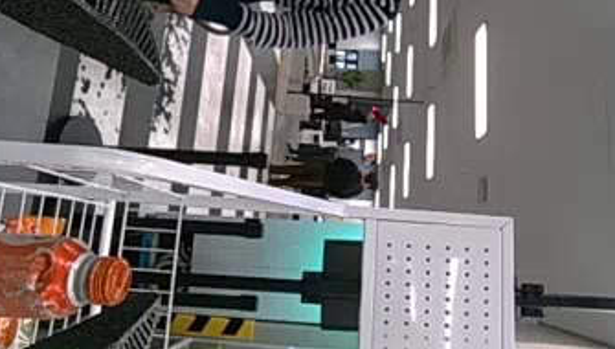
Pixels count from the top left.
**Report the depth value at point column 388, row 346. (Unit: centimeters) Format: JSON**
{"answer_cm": 48.2}

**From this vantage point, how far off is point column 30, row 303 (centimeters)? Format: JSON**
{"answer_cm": 29.6}

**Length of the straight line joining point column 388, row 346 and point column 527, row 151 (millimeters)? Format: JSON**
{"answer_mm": 3338}

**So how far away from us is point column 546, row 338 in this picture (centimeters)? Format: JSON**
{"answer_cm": 211.1}

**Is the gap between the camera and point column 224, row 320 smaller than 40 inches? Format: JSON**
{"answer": false}

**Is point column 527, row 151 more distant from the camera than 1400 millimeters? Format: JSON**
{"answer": true}

